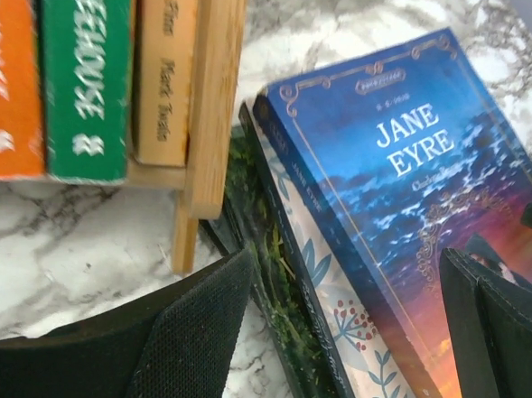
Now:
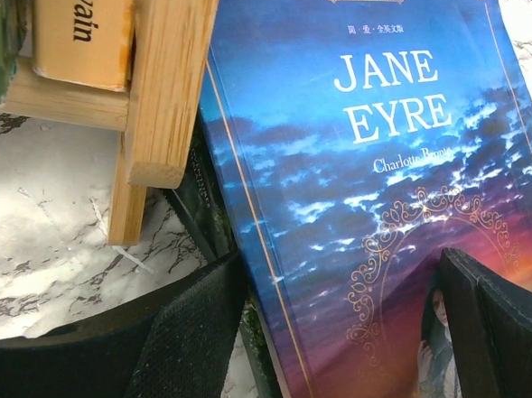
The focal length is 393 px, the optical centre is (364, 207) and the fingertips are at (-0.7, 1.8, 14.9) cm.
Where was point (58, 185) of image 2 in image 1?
[136, 236]
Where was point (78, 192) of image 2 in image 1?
[149, 240]
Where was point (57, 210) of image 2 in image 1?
[136, 253]
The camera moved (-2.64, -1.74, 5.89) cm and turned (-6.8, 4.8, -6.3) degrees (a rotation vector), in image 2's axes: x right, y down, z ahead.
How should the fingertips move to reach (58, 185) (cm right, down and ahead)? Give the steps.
In image 1: (136, 236)
Lens distortion: small
Corrected for the turn = (136, 236) rotated by (6.8, -4.8, 6.3) degrees = (90, 161)
Parallax in x = 90 − 58 = 32 px
Pixels from centre = 90 − 364 = -274 px
Depth = (focal length × move right − pixels from centre × move ahead) ÷ parallax = (393 × (-2.64) − (-274) × 5.89) ÷ 32 = (-1037.52 − (-1613.86)) ÷ 32 = 576.34 ÷ 32 = 18.0 cm
Right of the camera = (x − centre x) × depth ÷ focal length = (58 − 364) × 18.0 ÷ 393 = -14.0 cm
Down from the camera = (y − centre y) × depth ÷ focal length = (185 − 207) × 18.0 ÷ 393 = -1.0 cm
Offset = (right, down, depth) − fingertips = (-14.0, -1.0, 18.0) − (-0.7, 1.8, 14.9) = (-13.3, -2.8, 3.1) cm
Between the fingers? no
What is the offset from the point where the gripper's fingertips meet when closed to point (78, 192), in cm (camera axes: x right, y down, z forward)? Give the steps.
In image 1: (149, 240)
Lens distortion: small, but the parallax is too slight for a reliable depth
Depth by eye ≈ 17.3 cm
Right of the camera ≈ -12.8 cm
Down from the camera ≈ -0.7 cm
Offset = (right, down, depth) − fingertips = (-12.8, -0.7, 17.3) − (-0.7, 1.8, 14.9) = (-12.1, -2.5, 2.4) cm
Between the fingers? no
